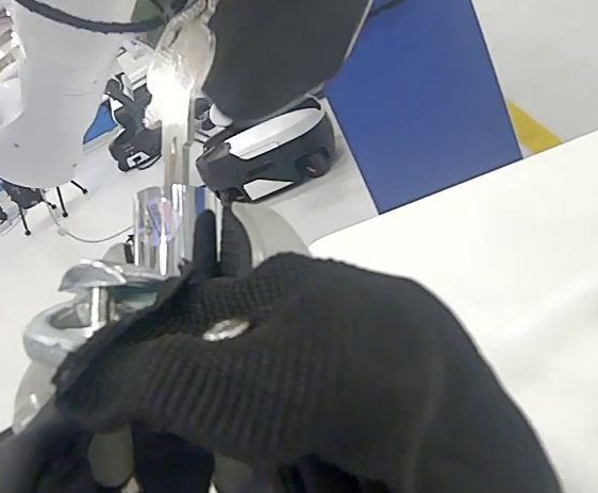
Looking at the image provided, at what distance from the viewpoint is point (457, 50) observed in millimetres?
1240

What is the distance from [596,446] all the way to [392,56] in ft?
3.558

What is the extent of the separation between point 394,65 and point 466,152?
27.0 cm

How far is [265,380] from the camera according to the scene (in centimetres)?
6.5

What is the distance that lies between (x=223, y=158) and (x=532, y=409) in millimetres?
2382

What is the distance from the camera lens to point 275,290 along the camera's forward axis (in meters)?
0.081

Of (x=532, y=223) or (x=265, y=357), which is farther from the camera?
(x=532, y=223)

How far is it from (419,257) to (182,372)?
1.820ft

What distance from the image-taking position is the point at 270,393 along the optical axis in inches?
2.52

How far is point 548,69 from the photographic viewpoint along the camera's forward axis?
100.68 inches

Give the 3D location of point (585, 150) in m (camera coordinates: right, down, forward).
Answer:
(0.308, -0.104, 0.646)

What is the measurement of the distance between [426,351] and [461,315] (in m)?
0.453

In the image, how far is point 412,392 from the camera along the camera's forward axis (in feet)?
0.224

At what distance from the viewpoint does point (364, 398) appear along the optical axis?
66 millimetres

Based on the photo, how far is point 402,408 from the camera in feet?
0.220

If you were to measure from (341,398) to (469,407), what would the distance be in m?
0.017

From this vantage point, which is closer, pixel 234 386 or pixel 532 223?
pixel 234 386

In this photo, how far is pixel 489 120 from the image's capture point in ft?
4.261

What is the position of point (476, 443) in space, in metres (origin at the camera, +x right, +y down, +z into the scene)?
(0.021, 0.024, 0.068)

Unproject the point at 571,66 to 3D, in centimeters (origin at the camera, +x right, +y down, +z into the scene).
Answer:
(113.4, -75.5, 247.2)
